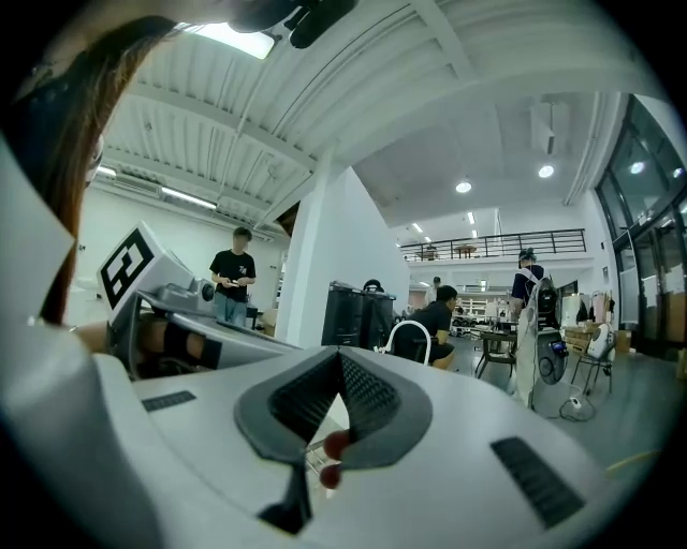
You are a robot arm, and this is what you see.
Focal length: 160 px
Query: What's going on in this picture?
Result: A wide-angle camera looks across a grey-white device with a dark textured opening, while people stand and sit around a bright, high-ceilinged workspace with a railed upper level.
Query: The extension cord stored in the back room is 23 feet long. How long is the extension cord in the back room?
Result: 23 feet
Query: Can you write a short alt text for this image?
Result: Fisheye view over a pale gripper device in a large white room with several people in the background.
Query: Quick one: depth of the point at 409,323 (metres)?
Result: It's 0.74 m away.
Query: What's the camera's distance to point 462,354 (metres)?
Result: I'd say 2.57 m.
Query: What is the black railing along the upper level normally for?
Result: It keeps people from falling off the edge of the raised floor.
